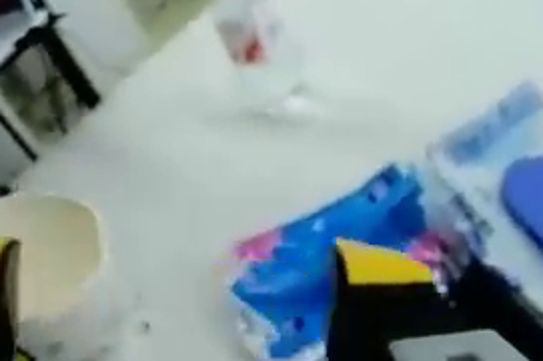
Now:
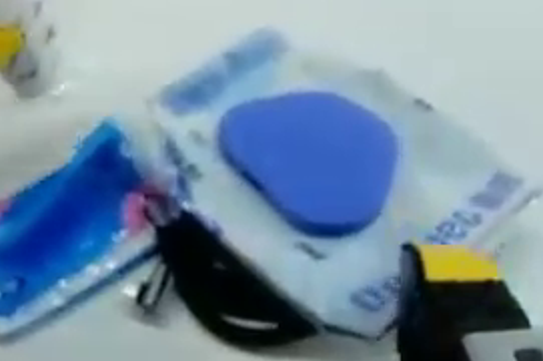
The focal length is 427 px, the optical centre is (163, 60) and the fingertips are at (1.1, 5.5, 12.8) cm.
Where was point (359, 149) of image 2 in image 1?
out of view
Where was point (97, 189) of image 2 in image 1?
[383, 236]
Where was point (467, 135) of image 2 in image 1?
out of view
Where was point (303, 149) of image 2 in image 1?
out of view
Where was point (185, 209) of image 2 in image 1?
[482, 263]
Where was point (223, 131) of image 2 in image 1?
[504, 188]
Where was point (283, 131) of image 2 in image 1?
out of view
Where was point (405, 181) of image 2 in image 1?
out of view
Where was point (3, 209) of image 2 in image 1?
[273, 244]
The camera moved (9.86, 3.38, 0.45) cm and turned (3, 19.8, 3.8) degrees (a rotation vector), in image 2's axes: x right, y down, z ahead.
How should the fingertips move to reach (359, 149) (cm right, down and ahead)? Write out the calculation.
In image 1: out of view, so can't triangulate
Depth by eye ≈ 17.3 cm
Right of the camera ≈ 8.7 cm
Down from the camera ≈ 4.0 cm
Offset = (right, down, depth) - fingertips = (8.7, 4.0, 17.3) - (1.1, 5.5, 12.8) = (7.6, -1.5, 4.5) cm
Between the fingers? no
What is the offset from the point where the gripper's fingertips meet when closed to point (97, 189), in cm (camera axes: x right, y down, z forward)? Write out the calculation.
In image 1: (383, 236)
Lens distortion: too large to triangulate
Depth by eye ≈ 23.2 cm
Right of the camera ≈ -3.8 cm
Down from the camera ≈ 7.3 cm
Offset = (right, down, depth) - fingertips = (-3.8, 7.3, 23.2) - (1.1, 5.5, 12.8) = (-4.9, 1.8, 10.4) cm
Between the fingers? no
